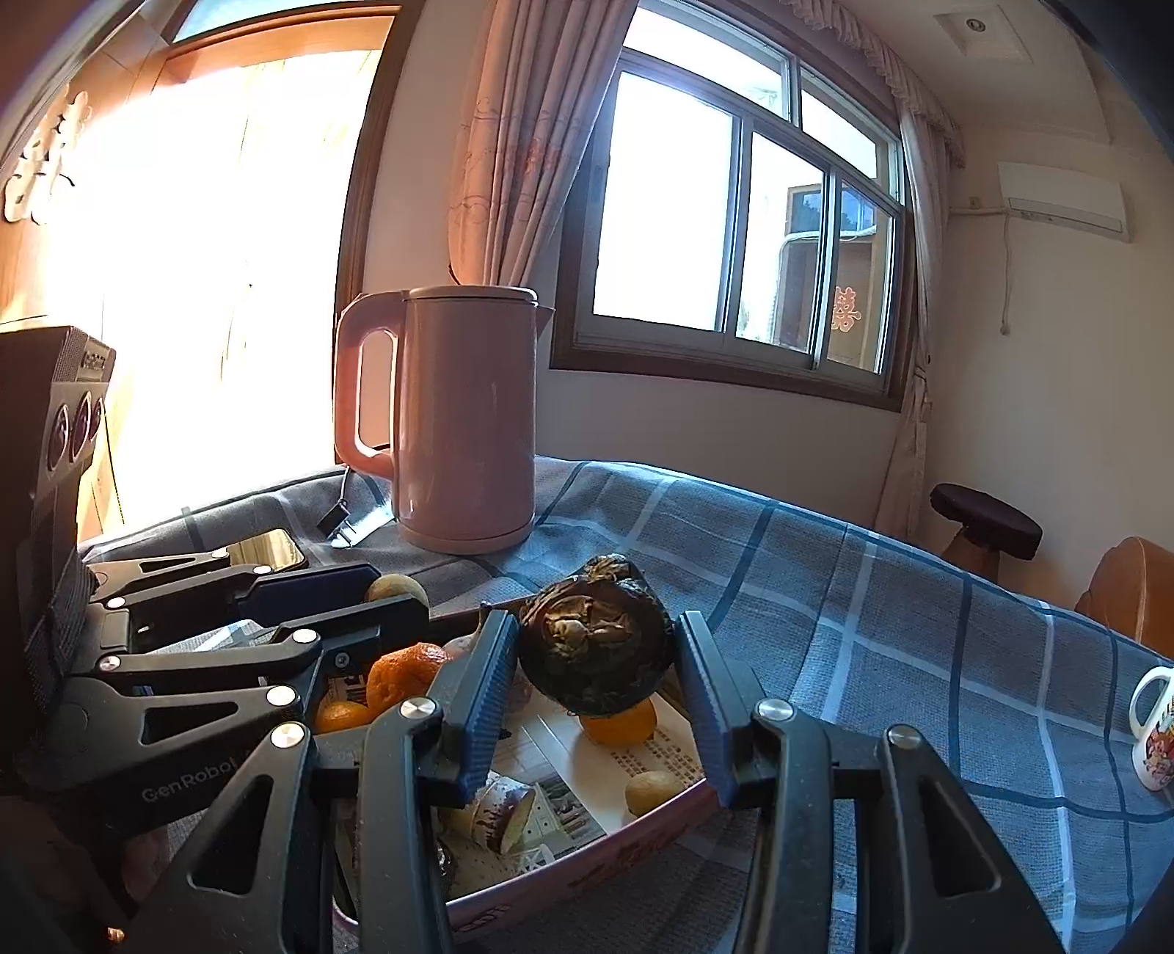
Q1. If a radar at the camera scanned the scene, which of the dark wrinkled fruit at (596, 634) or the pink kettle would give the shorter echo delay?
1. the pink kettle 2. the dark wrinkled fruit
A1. 2.

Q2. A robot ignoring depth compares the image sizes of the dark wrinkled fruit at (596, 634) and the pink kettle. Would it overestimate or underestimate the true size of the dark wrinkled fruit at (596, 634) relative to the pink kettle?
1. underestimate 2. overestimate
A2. 2.

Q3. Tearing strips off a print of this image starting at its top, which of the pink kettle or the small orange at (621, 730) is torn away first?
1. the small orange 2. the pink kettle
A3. 2.

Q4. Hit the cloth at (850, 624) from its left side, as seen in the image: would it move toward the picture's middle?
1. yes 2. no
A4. 2.

